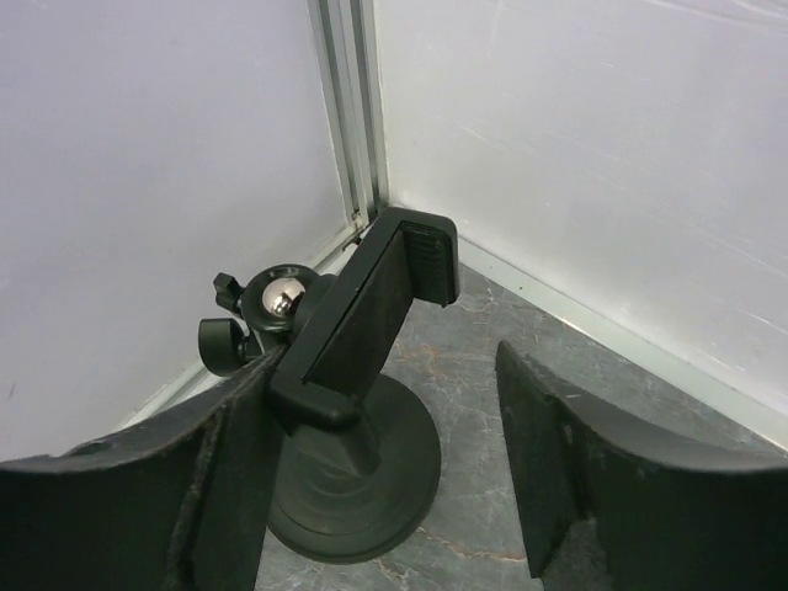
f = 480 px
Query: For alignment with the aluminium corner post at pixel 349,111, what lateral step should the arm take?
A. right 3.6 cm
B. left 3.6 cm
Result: B
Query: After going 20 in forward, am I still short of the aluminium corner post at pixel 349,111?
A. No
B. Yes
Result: A
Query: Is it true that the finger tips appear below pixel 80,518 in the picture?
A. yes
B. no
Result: B
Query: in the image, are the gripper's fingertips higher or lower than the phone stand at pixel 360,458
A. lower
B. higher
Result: B
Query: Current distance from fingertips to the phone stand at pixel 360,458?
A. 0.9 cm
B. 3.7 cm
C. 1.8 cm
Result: B
